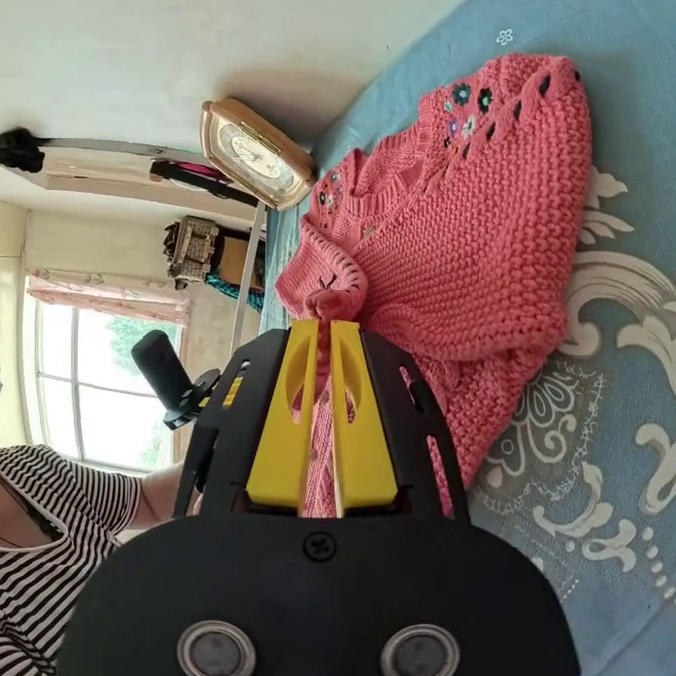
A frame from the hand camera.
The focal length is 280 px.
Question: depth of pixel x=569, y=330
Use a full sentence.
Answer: The camera sees pixel x=569, y=330 at a depth of 13.4 centimeters.

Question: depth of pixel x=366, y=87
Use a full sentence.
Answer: The camera sees pixel x=366, y=87 at a depth of 39.6 centimeters.

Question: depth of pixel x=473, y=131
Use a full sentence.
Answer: The camera sees pixel x=473, y=131 at a depth of 17.7 centimeters.

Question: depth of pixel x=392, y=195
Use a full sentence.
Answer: The camera sees pixel x=392, y=195 at a depth of 28.7 centimeters.

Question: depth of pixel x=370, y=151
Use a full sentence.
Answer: The camera sees pixel x=370, y=151 at a depth of 37.9 centimeters.

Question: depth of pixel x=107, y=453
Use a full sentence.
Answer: The camera sees pixel x=107, y=453 at a depth of 282.3 centimeters.

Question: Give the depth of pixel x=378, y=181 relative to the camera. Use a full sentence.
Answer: The estimated depth of pixel x=378, y=181 from the camera is 33.1 centimeters.

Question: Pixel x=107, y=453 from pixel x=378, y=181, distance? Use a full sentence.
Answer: Between pixel x=107, y=453 and pixel x=378, y=181, the distance is 437.9 centimeters.

